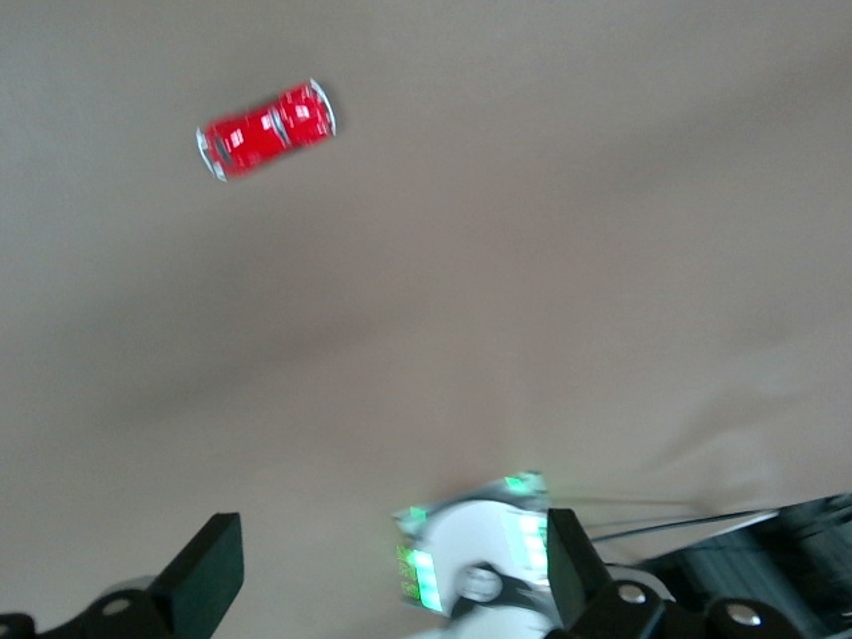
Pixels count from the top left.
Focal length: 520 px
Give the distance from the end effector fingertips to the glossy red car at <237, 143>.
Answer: Approximately 38 cm.
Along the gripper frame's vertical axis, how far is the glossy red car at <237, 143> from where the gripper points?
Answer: Up by 19 cm.
